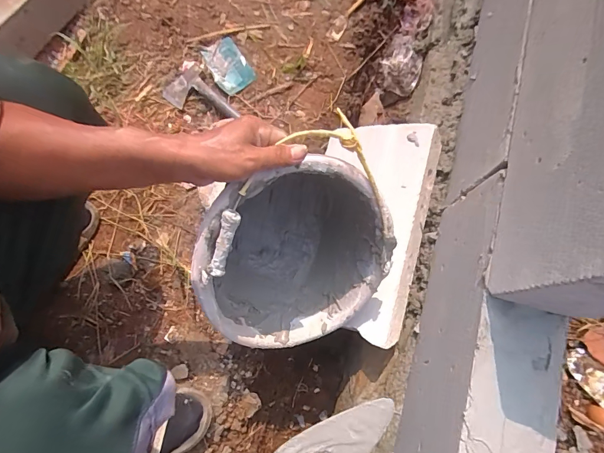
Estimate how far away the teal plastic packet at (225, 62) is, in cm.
76.9
